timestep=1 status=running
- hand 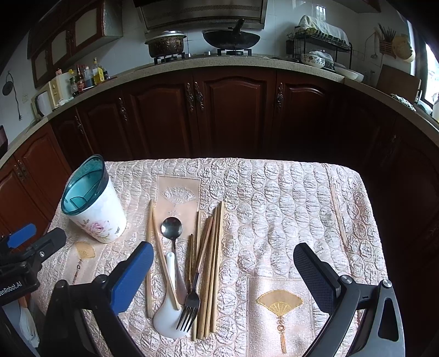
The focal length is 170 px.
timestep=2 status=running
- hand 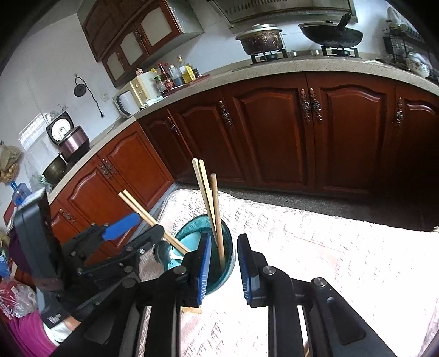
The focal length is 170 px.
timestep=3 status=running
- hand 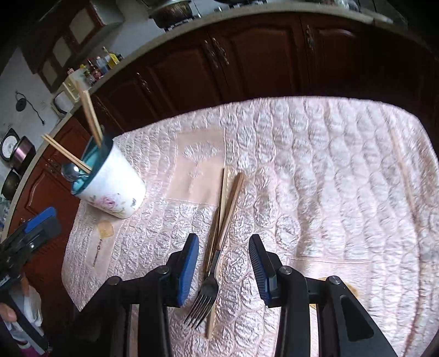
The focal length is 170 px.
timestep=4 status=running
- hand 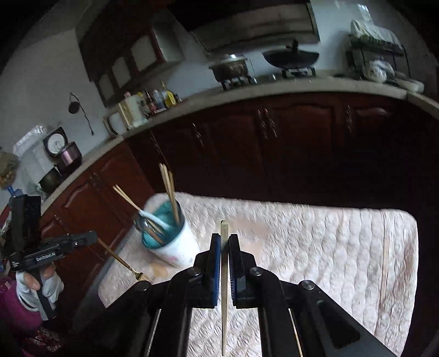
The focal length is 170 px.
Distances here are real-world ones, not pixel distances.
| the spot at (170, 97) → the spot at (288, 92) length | 39.3 in |
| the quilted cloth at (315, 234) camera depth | 12.4 in |
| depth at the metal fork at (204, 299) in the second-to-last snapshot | 6.3 in |
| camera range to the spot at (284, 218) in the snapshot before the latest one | 7.4 in |
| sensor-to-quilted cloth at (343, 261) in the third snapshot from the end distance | 8.5 in |
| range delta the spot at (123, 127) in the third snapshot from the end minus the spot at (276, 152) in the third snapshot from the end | 7.9 in |
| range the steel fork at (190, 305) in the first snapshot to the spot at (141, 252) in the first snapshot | 6.6 in |
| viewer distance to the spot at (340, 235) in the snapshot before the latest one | 5.9 in |
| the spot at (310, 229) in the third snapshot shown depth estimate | 6.7 in |
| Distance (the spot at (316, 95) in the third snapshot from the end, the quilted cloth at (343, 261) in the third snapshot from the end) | 24.0 in |
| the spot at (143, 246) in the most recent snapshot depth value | 19.2 in |
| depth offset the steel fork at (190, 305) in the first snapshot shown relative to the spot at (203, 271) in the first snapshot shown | -1.8 in |
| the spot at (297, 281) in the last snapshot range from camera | 11.0 in |
